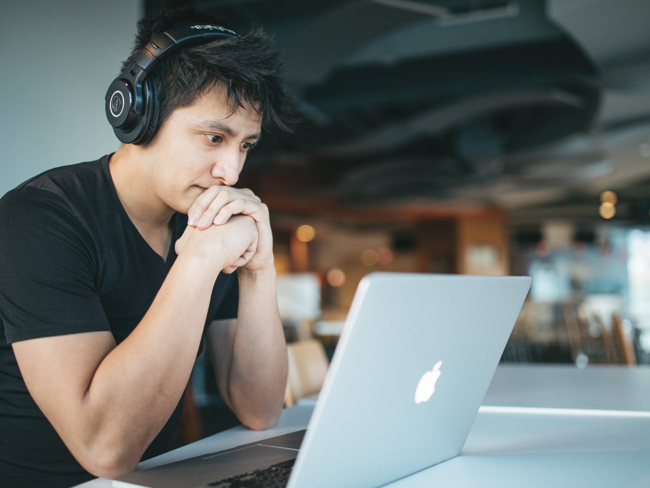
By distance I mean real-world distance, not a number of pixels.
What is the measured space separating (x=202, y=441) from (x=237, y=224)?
405 millimetres

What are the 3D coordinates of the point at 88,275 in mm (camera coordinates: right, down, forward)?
(-402, 54, 953)

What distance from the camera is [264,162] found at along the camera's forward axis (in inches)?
277

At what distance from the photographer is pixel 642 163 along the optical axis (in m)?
9.48

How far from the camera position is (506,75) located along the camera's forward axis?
18.2 ft

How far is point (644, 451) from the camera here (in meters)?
0.96

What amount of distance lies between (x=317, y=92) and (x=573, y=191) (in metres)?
7.77

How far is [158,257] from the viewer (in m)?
1.18

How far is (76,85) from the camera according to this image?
2.63 meters

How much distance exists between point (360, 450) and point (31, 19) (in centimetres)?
254

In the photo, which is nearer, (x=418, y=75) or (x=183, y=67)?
(x=183, y=67)

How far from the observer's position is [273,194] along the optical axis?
10034mm

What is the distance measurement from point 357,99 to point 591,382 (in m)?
4.92

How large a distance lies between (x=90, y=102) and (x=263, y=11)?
2.36m

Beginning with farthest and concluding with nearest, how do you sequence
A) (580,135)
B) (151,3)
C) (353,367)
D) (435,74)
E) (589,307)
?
(589,307) → (580,135) → (435,74) → (151,3) → (353,367)

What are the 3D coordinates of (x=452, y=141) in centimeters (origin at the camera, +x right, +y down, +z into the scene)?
(199, -159, 876)

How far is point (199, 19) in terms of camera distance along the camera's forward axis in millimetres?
1173

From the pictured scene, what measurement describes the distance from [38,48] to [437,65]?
14.0ft

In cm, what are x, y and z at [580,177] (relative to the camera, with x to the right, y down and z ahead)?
(451, -118, 990)

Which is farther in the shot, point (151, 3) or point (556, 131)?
point (556, 131)

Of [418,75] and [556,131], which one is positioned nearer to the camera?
[418,75]

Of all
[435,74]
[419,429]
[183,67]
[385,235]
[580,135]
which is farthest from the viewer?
[385,235]

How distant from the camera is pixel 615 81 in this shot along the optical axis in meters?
4.99
